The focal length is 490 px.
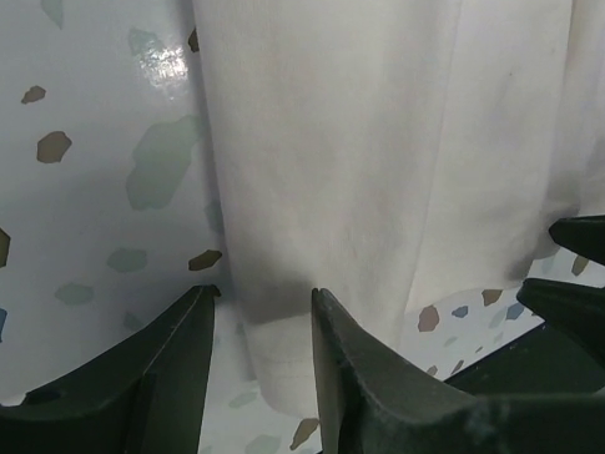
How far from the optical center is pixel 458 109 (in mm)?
153

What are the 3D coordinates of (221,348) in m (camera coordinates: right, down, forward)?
(-0.028, 0.041, 0.165)

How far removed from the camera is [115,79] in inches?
4.25

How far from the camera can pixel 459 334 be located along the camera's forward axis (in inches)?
9.55

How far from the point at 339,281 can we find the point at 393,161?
42 millimetres

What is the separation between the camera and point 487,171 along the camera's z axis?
172mm

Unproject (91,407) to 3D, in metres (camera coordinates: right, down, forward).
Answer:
(-0.027, 0.023, 0.062)

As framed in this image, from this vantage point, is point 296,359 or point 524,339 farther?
point 524,339

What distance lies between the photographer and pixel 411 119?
0.460 ft

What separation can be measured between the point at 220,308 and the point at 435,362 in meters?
0.13

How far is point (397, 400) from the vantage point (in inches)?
2.69

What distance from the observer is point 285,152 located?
130 millimetres

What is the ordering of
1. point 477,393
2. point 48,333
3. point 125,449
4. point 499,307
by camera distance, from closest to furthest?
point 125,449 → point 48,333 → point 499,307 → point 477,393

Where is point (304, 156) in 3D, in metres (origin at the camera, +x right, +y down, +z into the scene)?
(0.001, -0.019, 0.133)

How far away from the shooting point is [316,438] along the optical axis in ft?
0.73

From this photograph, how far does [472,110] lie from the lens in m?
0.16

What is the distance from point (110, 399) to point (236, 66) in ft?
0.26

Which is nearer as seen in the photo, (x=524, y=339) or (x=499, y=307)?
(x=499, y=307)

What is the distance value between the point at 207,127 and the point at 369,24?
0.164 ft

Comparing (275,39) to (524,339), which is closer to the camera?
(275,39)

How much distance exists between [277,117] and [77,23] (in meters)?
0.05

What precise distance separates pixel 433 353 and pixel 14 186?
0.20 m

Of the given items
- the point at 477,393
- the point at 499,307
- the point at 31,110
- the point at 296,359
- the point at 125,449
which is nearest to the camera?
the point at 125,449
